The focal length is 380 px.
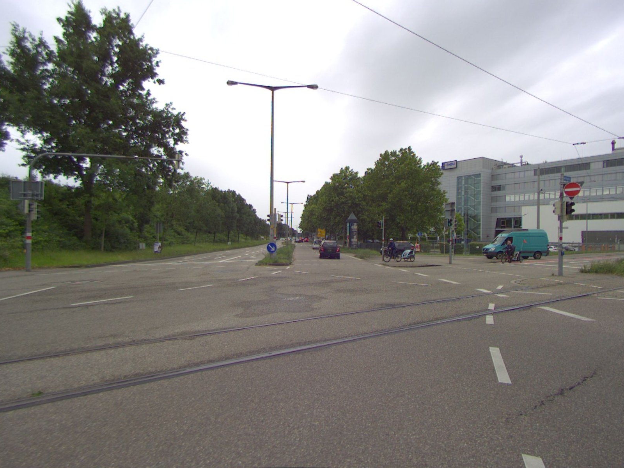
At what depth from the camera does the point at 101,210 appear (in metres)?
30.5

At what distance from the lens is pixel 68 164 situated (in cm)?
3471

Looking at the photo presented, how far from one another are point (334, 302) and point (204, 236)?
241 ft

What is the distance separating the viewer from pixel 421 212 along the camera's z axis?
189 ft

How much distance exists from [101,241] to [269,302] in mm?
28007

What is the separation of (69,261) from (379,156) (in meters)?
51.1

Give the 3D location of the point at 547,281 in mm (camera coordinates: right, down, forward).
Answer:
(7479, 1448, 12478)

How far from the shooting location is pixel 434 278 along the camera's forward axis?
12.9m

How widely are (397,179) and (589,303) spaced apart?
175ft

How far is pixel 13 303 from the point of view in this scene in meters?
7.85

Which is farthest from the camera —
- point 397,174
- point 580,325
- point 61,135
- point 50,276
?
point 397,174

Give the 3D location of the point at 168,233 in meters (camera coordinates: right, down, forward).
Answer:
(-21.05, -0.02, 55.41)

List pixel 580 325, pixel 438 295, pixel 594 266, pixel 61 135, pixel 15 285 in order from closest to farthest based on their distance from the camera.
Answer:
1. pixel 580 325
2. pixel 438 295
3. pixel 15 285
4. pixel 594 266
5. pixel 61 135

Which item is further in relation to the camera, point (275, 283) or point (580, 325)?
point (275, 283)

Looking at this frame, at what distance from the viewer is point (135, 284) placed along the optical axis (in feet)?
35.6

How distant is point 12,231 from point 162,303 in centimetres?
2045

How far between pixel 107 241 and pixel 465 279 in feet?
114

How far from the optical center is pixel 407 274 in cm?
1410

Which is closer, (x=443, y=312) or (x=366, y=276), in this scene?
(x=443, y=312)

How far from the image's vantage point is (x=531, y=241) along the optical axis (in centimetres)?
3736

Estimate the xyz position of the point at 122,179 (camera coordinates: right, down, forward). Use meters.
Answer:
(-14.94, -4.09, 29.68)

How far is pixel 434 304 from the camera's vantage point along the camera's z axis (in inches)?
320

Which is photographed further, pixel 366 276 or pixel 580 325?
pixel 366 276
